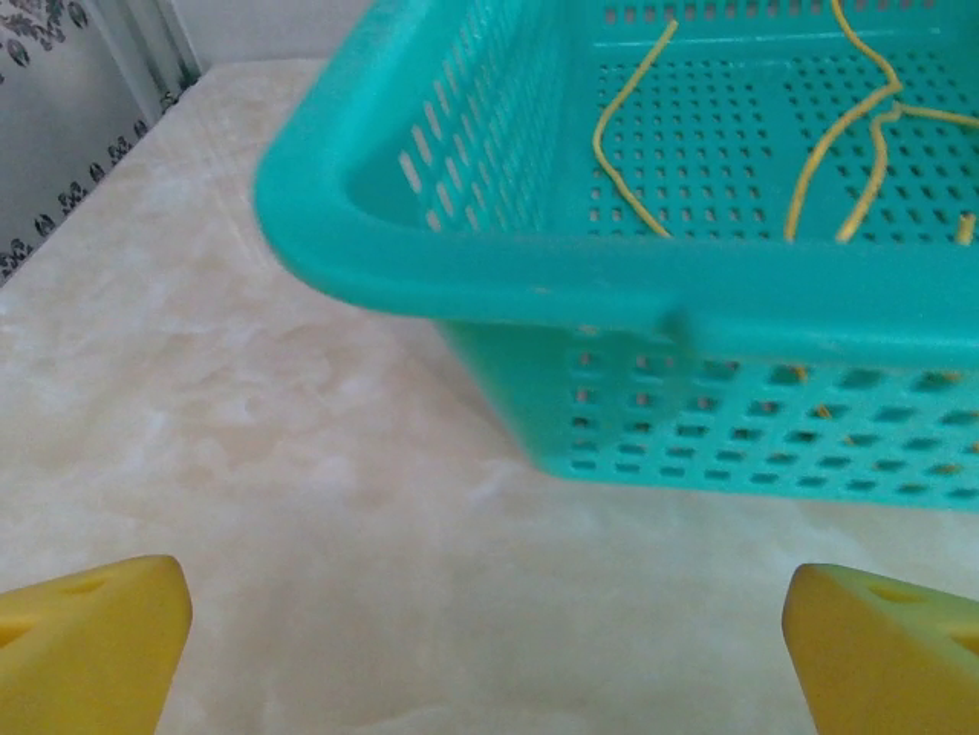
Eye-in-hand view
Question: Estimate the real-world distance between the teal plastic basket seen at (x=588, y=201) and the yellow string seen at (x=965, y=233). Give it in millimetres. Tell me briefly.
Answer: 132 mm or so.

